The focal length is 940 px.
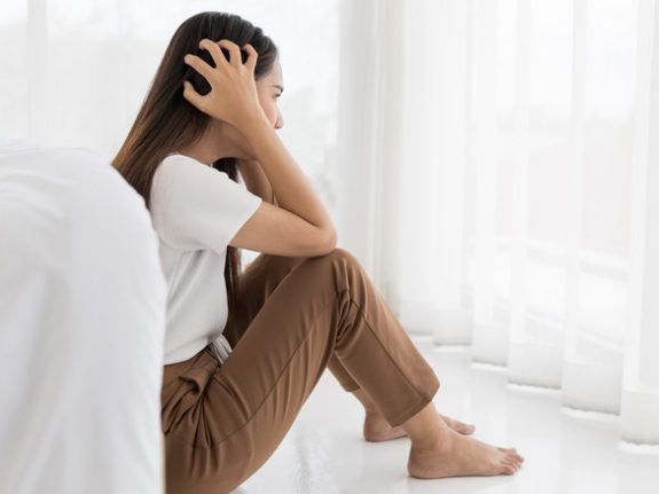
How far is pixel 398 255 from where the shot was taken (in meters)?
3.36

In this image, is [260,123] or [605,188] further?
[605,188]

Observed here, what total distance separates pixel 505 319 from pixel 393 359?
1.16 meters

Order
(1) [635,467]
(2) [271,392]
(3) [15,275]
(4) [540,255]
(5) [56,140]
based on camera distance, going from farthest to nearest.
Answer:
(5) [56,140], (4) [540,255], (1) [635,467], (2) [271,392], (3) [15,275]

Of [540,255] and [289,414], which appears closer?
[289,414]

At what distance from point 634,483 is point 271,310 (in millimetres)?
778

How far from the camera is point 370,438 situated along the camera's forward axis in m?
1.97

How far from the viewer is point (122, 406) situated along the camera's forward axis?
87 cm

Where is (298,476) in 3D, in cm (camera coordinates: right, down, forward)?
(-6, 43, 178)

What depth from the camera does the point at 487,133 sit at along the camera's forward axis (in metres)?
2.62

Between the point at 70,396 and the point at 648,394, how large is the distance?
4.49 feet

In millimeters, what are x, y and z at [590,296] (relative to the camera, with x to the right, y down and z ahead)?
(600, 113, 2140)

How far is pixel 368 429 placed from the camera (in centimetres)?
196

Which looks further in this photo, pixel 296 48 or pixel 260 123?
pixel 296 48

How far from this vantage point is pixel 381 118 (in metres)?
3.39

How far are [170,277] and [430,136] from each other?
1737 millimetres

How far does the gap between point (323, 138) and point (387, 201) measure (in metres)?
0.51

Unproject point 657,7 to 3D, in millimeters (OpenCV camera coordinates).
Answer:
(654, -478, 1854)

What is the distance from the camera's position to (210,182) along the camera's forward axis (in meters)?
1.41

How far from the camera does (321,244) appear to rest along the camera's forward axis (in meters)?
1.52

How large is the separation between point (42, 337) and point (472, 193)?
213 centimetres

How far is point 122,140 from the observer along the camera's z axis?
349cm

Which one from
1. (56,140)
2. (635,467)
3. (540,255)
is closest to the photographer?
(635,467)
